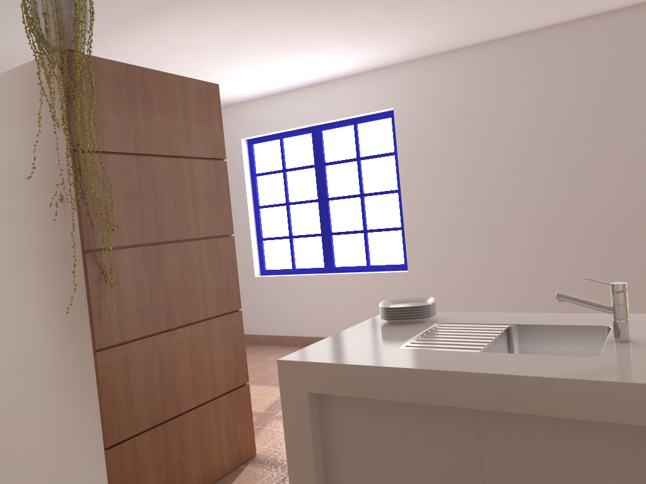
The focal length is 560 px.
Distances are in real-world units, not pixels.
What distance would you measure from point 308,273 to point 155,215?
3134 mm

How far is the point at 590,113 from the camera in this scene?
4.05 m

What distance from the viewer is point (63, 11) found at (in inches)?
85.0

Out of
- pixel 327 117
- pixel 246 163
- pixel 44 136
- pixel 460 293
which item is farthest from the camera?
pixel 246 163

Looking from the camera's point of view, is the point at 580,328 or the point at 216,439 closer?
the point at 580,328

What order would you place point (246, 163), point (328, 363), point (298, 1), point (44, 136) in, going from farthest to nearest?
point (246, 163)
point (298, 1)
point (44, 136)
point (328, 363)

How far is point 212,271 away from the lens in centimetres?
283

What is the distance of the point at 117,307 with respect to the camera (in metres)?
2.33

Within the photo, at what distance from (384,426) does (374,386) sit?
5.7 inches

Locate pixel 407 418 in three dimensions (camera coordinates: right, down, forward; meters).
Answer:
(0.25, 0.52, 1.64)

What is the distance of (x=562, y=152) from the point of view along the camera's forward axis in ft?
13.7

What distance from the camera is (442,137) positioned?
4.64m

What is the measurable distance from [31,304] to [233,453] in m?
1.23

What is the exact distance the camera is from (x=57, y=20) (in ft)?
7.06

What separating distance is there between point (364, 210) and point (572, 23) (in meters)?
2.24

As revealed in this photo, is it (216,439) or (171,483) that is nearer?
(171,483)

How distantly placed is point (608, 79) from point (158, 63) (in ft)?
10.7

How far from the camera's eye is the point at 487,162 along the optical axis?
14.6 ft

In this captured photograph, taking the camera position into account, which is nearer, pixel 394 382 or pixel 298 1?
pixel 394 382

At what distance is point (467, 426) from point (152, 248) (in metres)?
1.58

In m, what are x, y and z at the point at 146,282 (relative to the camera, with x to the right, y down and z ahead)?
(-0.78, 0.18, 2.47)

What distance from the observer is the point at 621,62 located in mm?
3920

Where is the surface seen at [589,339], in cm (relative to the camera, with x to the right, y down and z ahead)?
(90, 33, 188)
